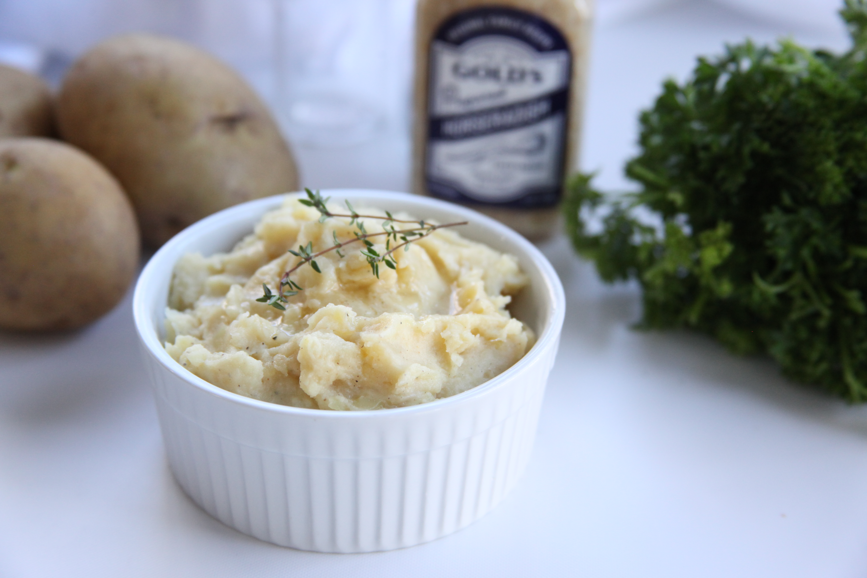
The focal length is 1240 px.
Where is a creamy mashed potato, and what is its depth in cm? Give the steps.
Pixel: (345, 315)
Endpoints: (168, 315), (532, 334)
Size in pixels = √((532 − 168)² + (334 − 315)²) = 364 px
True size ≈ 9.1 cm
Distance from the camera = focal length × true size / size in pixels = 1240 × 9.1 / 364 = 31.0 cm
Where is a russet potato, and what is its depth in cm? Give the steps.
Pixel: (173, 131)
Endpoints: (71, 68), (293, 190)
Size in pixels = √((293 − 71)² + (190 − 68)²) = 253 px
True size ≈ 8.1 cm
Distance from the camera = focal length × true size / size in pixels = 1240 × 8.1 / 253 = 39.7 cm
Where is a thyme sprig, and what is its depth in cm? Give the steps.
Pixel: (360, 236)
Endpoints: (263, 284), (467, 222)
Size in pixels = √((467 − 263)² + (284 − 222)²) = 213 px
True size ≈ 5.4 cm
Distance from the camera = focal length × true size / size in pixels = 1240 × 5.4 / 213 = 31.4 cm
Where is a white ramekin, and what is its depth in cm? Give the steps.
Pixel: (351, 450)
Endpoints: (160, 422), (538, 412)
Size in pixels = √((538 − 160)² + (422 − 412)²) = 378 px
True size ≈ 9.2 cm
Distance from the camera = focal length × true size / size in pixels = 1240 × 9.2 / 378 = 30.2 cm
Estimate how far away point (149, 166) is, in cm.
39.5
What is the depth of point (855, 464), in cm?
34.7
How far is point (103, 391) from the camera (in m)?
0.359
